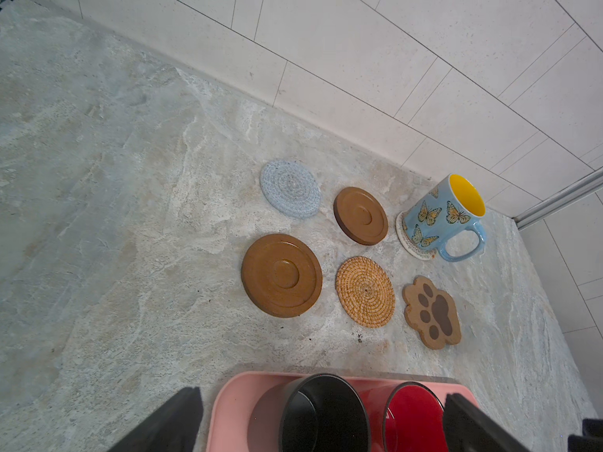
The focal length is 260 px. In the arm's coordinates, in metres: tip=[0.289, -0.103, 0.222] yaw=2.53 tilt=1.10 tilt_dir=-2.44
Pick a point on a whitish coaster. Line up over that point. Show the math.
Whitish coaster: pixel (407, 244)
Going straight down, the gripper lands at: (219, 421)
Error right in the image: about 0.286 m
Error up in the image: about 0.266 m
Image right, in the arm's axes = (cos(yaw), sin(yaw)) = (cos(2.53), sin(2.53)) = (-0.819, 0.574)
Image up, in the arm's axes = (-sin(yaw), cos(yaw)) = (-0.574, -0.819)
Move = error right * image right + error up * image up = 0.286 * (-0.819, 0.574) + 0.266 * (-0.574, -0.819) = (-0.387, -0.054) m
Target = tip + move = (0.289, -0.103) + (-0.387, -0.054) = (-0.098, -0.157) m
Length of the move = sqrt((-0.387)^2 + (-0.054)^2) = 0.391 m
Lined up before the move (within 0.02 m)? 0.391 >= 0.02, so no
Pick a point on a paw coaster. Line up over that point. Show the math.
Paw coaster: pixel (432, 311)
Going straight down, the gripper lands at: (219, 421)
Error right in the image: about 0.318 m
Error up in the image: about 0.149 m
Image right, in the arm's axes = (cos(yaw), sin(yaw)) = (cos(2.53), sin(2.53)) = (-0.819, 0.574)
Image up, in the arm's axes = (-sin(yaw), cos(yaw)) = (-0.574, -0.819)
Move = error right * image right + error up * image up = 0.318 * (-0.819, 0.574) + 0.149 * (-0.574, -0.819) = (-0.346, 0.061) m
Target = tip + move = (0.289, -0.103) + (-0.346, 0.061) = (-0.057, -0.042) m
Length of the move = sqrt((-0.346)^2 + 0.061^2) = 0.351 m
Lined up before the move (within 0.02 m)? 0.351 >= 0.02, so no
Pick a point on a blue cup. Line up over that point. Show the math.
Blue cup: pixel (444, 216)
Going straight down, the gripper lands at: (219, 421)
Error right in the image: about 0.289 m
Error up in the image: about 0.270 m
Image right, in the arm's axes = (cos(yaw), sin(yaw)) = (cos(2.53), sin(2.53)) = (-0.819, 0.574)
Image up, in the arm's axes = (-sin(yaw), cos(yaw)) = (-0.574, -0.819)
Move = error right * image right + error up * image up = 0.289 * (-0.819, 0.574) + 0.270 * (-0.574, -0.819) = (-0.392, -0.055) m
Target = tip + move = (0.289, -0.103) + (-0.392, -0.055) = (-0.103, -0.158) m
Length of the move = sqrt((-0.392)^2 + (-0.055)^2) = 0.396 m
Lined up before the move (within 0.02 m)? 0.396 >= 0.02, so no
